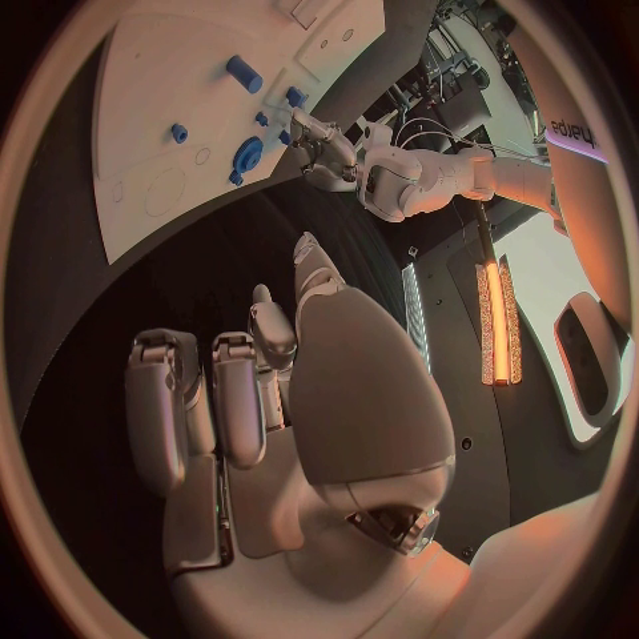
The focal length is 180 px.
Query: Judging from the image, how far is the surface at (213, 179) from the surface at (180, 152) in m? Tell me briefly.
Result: They're about 0.10 m apart.
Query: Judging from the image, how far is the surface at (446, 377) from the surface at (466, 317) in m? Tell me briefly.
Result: They're about 0.57 m apart.
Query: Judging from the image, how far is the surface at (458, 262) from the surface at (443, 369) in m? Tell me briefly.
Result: They're about 1.34 m apart.
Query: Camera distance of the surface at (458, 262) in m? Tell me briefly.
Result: Depth: 1.86 m.
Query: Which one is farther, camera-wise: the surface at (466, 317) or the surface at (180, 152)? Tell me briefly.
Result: Looks like the surface at (466, 317).
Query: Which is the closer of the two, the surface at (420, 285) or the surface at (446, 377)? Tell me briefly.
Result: Going with the surface at (446, 377).
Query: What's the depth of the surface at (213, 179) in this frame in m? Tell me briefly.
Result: Maybe 0.23 m.
